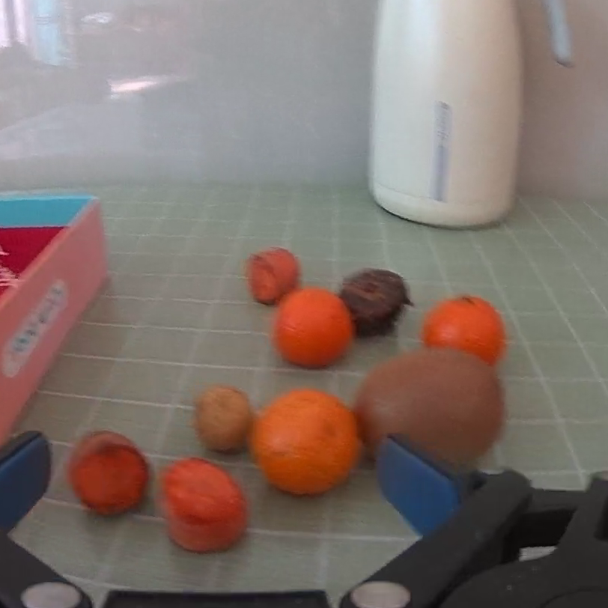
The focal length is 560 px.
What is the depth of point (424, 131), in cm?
38.5
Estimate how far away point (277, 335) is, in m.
0.268
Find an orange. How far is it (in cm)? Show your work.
Location: (303, 438)
Opposite edges: (260, 470), (352, 413)
Span in the image = sqrt((352 - 260)^2 + (470 - 413)^2) = 108 px
Real span ≈ 3.8 cm
Depth = focal length * real span / span in the image = 560 * 3.8 / 108 = 19.7 cm
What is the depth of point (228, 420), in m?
0.211
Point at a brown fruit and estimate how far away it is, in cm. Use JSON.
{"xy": [436, 397], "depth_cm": 18.8}
